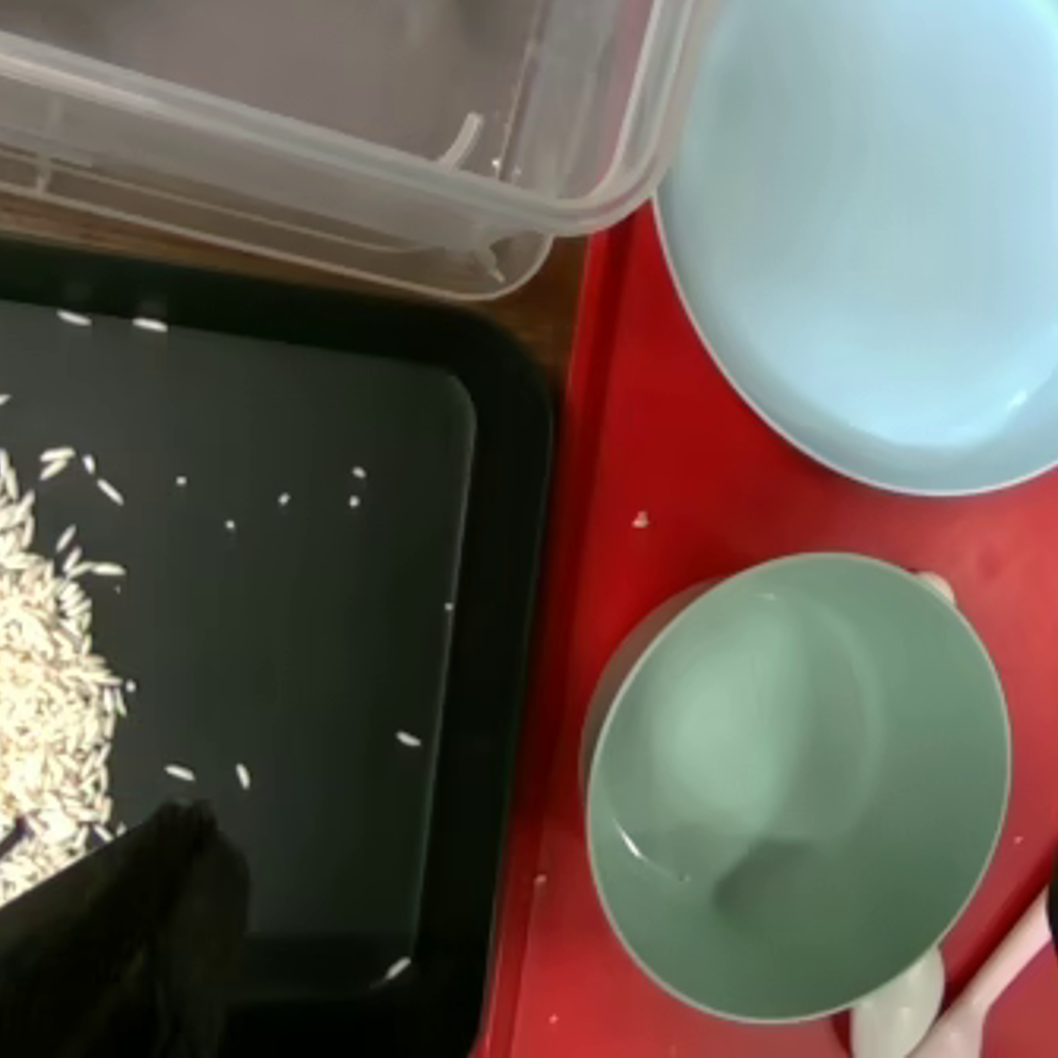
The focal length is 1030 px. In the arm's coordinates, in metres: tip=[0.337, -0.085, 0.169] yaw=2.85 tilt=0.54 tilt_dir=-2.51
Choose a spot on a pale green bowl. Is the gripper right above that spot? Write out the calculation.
Pale green bowl: pixel (797, 737)
Spot straight below the gripper: (407, 599)
Error right in the picture ≈ 0.113 m
Error up in the picture ≈ -0.045 m
Picture right, in the arm's axes = (cos(yaw), sin(yaw)) = (cos(2.85), sin(2.85)) = (-0.958, 0.287)
Picture up, in the arm's axes = (-sin(yaw), cos(yaw)) = (-0.287, -0.958)
Move = error right * picture right + error up * picture up = 0.113 * (-0.958, 0.287) + (-0.045) * (-0.287, -0.958) = (-0.095, 0.076) m
Target = tip + move = (0.337, -0.085) + (-0.095, 0.076) = (0.242, -0.009) m
Length of the move = sqrt((-0.095)^2 + 0.076^2) = 0.122 m
Lined up (within 0.02 m)? 0.122 >= 0.02, so no
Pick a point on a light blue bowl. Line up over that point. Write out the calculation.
Light blue bowl: pixel (923, 203)
Spot straight below the gripper: (407, 599)
Error right in the picture ≈ 0.151 m
Error up in the picture ≈ 0.114 m
Picture right, in the arm's axes = (cos(yaw), sin(yaw)) = (cos(2.85), sin(2.85)) = (-0.958, 0.287)
Picture up, in the arm's axes = (-sin(yaw), cos(yaw)) = (-0.287, -0.958)
Move = error right * picture right + error up * picture up = 0.151 * (-0.958, 0.287) + 0.114 * (-0.287, -0.958) = (-0.177, -0.066) m
Target = tip + move = (0.337, -0.085) + (-0.177, -0.066) = (0.160, -0.151) m
Length of the move = sqrt((-0.177)^2 + (-0.066)^2) = 0.189 m
Lined up already (within 0.02 m)? 0.189 >= 0.02, so no
